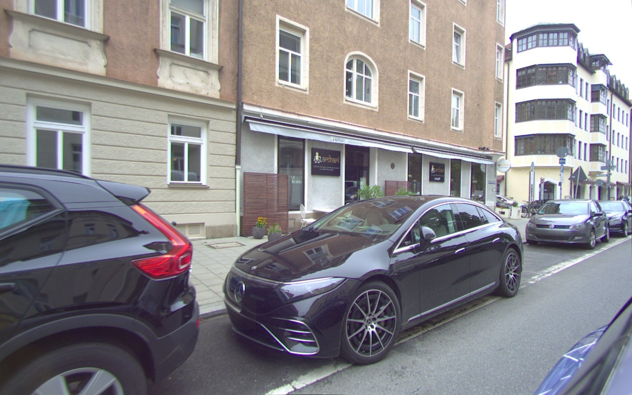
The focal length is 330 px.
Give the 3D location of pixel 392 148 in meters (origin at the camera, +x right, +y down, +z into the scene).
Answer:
(3.37, -1.82, 13.58)

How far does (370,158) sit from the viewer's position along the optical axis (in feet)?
44.9

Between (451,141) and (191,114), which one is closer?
(191,114)

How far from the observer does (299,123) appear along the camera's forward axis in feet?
36.3

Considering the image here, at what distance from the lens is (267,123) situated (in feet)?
32.6

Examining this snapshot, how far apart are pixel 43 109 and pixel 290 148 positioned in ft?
27.0

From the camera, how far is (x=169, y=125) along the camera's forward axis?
1029cm

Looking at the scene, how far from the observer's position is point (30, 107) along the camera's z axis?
8202 millimetres

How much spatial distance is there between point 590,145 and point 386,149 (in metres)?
35.2

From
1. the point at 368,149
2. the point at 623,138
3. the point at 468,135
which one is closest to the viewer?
the point at 368,149

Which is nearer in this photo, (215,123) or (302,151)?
(215,123)

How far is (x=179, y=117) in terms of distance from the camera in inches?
347

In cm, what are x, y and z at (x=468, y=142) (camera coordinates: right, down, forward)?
(877, -279, 1827)

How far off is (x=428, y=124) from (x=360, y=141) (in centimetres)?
515

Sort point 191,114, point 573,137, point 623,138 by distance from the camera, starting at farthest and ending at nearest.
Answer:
point 623,138 → point 573,137 → point 191,114

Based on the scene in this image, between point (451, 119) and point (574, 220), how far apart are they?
8791 mm

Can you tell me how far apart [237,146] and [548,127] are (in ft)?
107

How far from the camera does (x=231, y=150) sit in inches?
375

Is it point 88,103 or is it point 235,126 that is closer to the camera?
point 88,103

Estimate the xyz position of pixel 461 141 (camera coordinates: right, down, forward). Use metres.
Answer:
(8.16, -2.76, 17.78)

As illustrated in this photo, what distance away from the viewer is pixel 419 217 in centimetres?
379

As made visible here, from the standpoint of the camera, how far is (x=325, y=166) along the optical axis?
1172cm

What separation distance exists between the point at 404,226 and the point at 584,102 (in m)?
40.0
